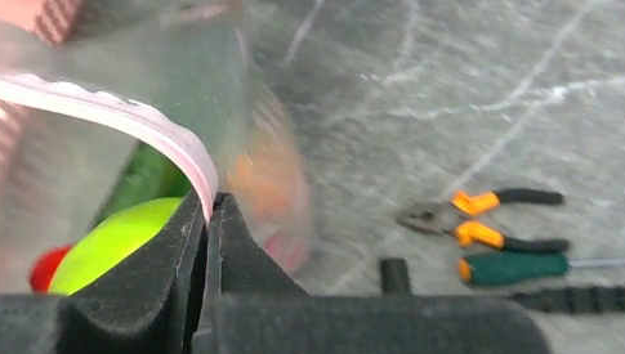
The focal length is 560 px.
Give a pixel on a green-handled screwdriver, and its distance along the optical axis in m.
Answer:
[527, 268], 0.477 m

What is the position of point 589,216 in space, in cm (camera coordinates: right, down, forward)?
(23.2, 3.2, 51.4)

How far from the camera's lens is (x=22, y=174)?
1.460 feet

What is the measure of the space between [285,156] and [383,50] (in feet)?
0.461

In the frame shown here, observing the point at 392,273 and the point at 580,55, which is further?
the point at 580,55

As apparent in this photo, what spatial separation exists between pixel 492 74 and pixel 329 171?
0.180 m

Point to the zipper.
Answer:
(63, 99)

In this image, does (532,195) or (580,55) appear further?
(580,55)

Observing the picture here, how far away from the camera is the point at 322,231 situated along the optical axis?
483mm

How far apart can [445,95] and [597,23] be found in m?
0.169

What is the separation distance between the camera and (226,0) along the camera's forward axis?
0.501 metres

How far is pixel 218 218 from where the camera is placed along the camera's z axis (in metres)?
0.117

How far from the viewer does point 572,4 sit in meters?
0.561

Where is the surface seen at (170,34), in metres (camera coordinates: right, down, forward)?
(-0.130, -0.131, 0.494)

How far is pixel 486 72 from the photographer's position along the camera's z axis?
1.754 ft

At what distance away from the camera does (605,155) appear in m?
0.530

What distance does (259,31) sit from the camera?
51.7cm

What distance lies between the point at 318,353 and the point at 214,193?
4.10 inches

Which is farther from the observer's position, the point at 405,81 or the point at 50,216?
the point at 405,81
